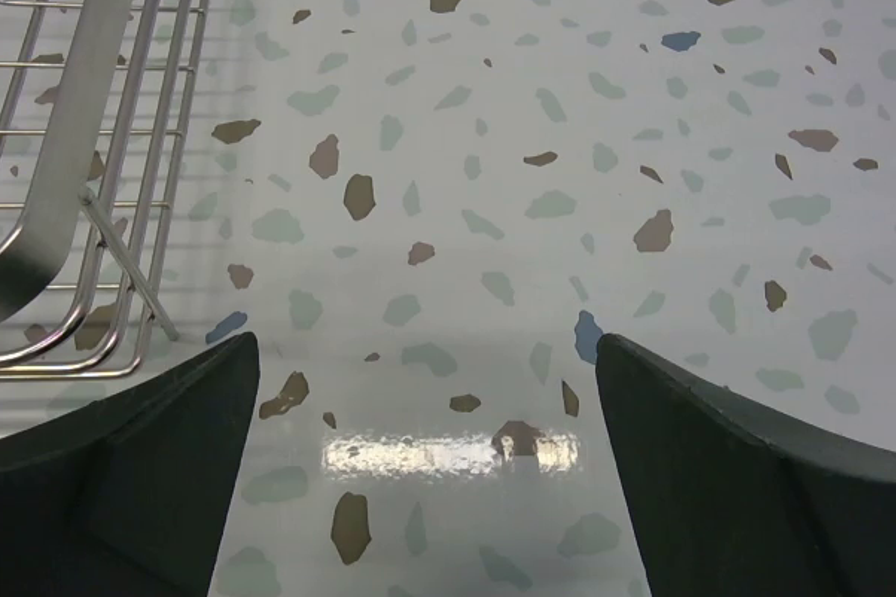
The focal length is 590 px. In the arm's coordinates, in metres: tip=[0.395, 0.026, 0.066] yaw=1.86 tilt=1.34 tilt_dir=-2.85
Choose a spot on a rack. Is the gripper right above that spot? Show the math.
Rack: at (18, 273)
Spot straight below the gripper: (425, 403)
Gap right in the image ≈ -0.069 m
Gap up in the image ≈ -0.005 m, after correcting for the viewing angle (in raw pixels, the point is above the landing spot)
Image right, in the arm's axes = (cos(yaw), sin(yaw)) = (cos(1.86), sin(1.86)) = (-0.285, 0.958)
Image up, in the arm's axes = (-sin(yaw), cos(yaw)) = (-0.958, -0.285)
Move = gap right × image right + gap up × image up = -0.069 × (-0.285, 0.958) + (-0.005) × (-0.958, -0.285) = (0.024, -0.065) m
Goal = tip + move = (0.395, 0.026) + (0.024, -0.065) = (0.419, -0.039) m
Distance to move = √(0.024² + (-0.065)²) = 0.069 m
Lined up (within 0.02 m)? 0.069 ≥ 0.02, so no
